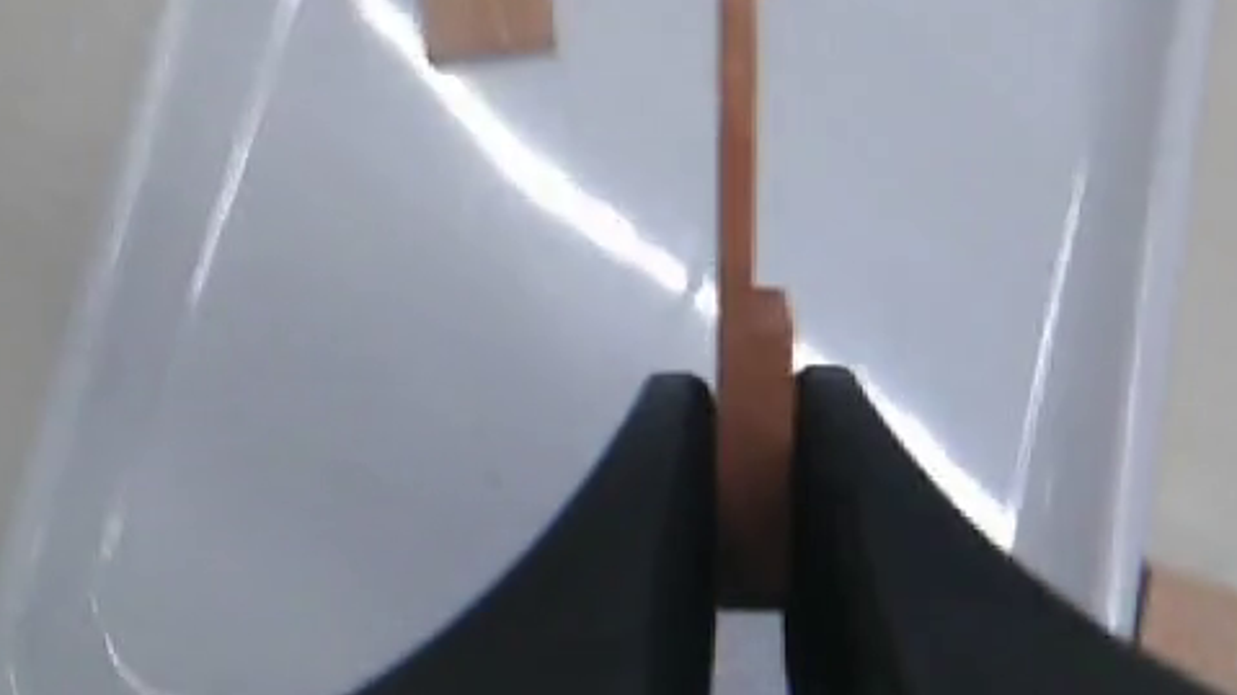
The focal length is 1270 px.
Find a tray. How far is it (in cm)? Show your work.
Position in the image: (388, 285)
Edge pixels: (130, 151), (1173, 282)
Span in the image = √((1173 − 130)² + (282 − 151)²) = 1051 px
True span ≈ 19.8 cm
Distance from the camera = focal length × true span ÷ span in the image = 1270 × 19.8 ÷ 1051 = 23.9 cm
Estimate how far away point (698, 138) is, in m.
0.248
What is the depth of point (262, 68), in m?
0.250
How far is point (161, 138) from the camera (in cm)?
24.3
